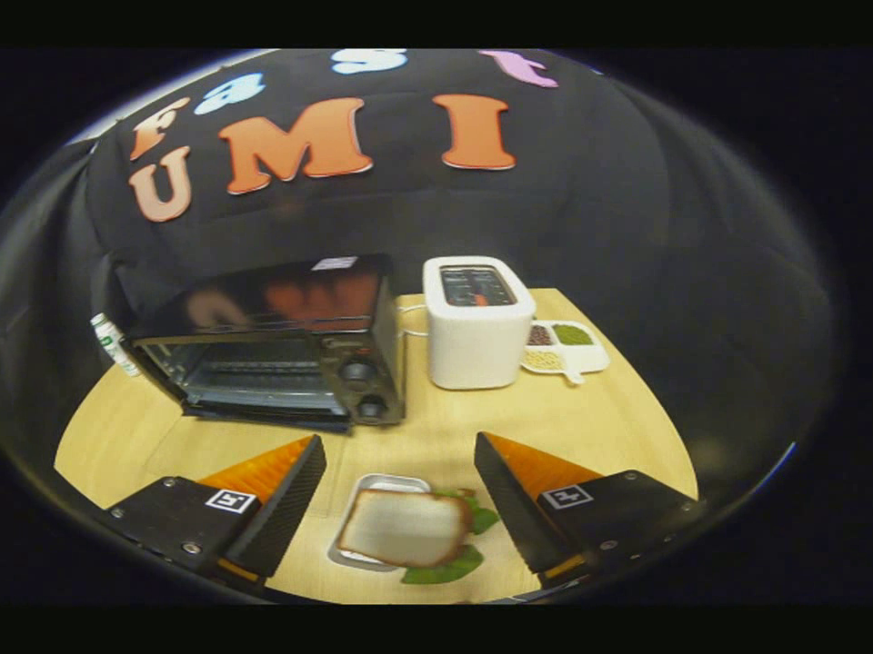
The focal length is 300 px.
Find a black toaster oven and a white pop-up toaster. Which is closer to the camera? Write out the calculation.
Black toaster oven: at (293, 371), depth: about 41.9 cm
White pop-up toaster: at (478, 301), depth: about 34.4 cm
Comparison: 34.4 < 41.9
Closer: white pop-up toaster
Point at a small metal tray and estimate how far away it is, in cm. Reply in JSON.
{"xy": [381, 482], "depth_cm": 28.7}
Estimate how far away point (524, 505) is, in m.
0.077
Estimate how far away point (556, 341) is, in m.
0.468
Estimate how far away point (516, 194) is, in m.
0.572
